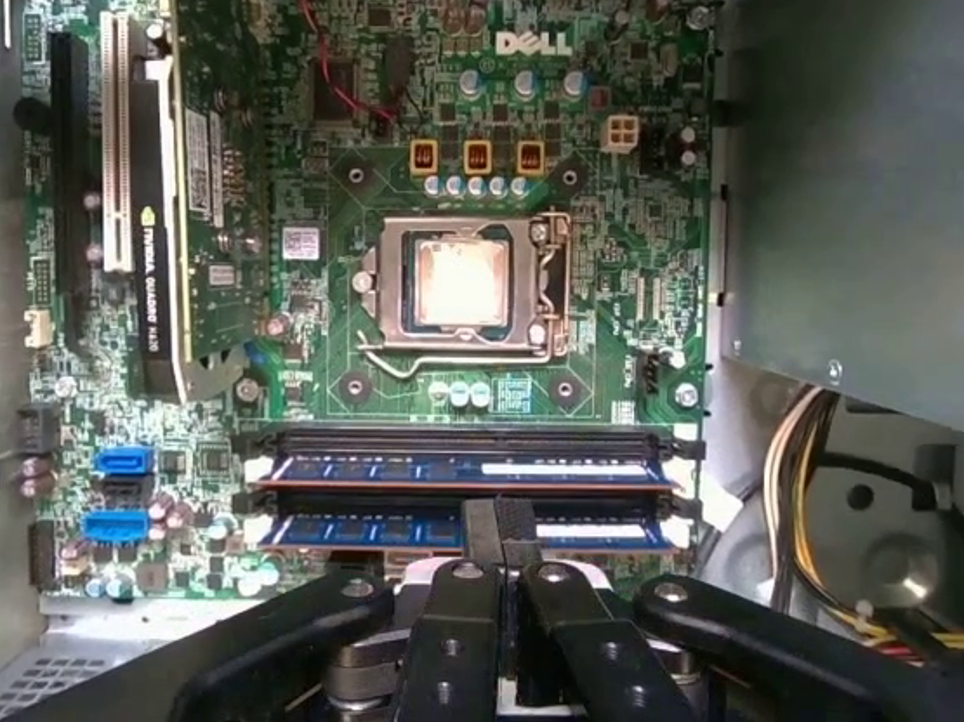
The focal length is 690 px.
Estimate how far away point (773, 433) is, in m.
0.26
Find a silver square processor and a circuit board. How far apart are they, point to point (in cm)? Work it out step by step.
Silver square processor: at (462, 285), depth: about 24.0 cm
Circuit board: at (509, 141), depth: about 24.1 cm
Difference across the image: about 5.3 cm
Depth difference = 24.1 - 24.0 = 0.1 cm
Straight-line distance = sqrt(difference across the image^2 + depth difference^2) = sqrt(5.3^2 + 0.1^2) = 5.3 cm
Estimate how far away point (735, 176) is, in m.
0.24
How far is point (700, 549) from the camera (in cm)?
24.8
